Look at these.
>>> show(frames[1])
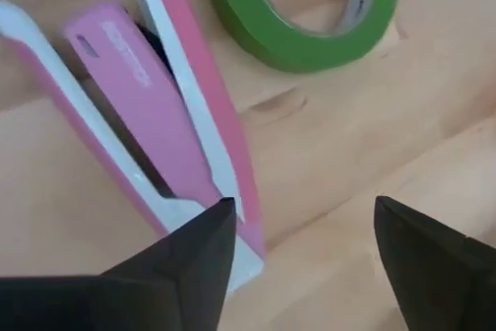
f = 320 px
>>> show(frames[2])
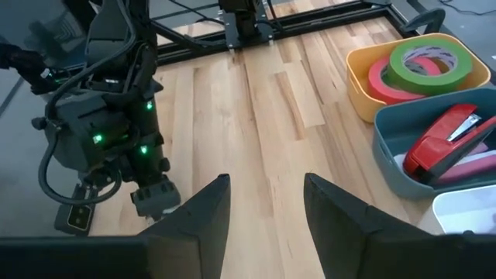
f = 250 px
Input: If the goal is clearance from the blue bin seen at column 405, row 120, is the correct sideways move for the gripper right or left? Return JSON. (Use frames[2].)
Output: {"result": "left"}
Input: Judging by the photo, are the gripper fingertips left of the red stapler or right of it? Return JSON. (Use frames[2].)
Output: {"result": "left"}
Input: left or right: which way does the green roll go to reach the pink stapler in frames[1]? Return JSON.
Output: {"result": "left"}
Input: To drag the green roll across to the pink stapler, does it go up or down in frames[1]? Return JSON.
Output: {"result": "down"}
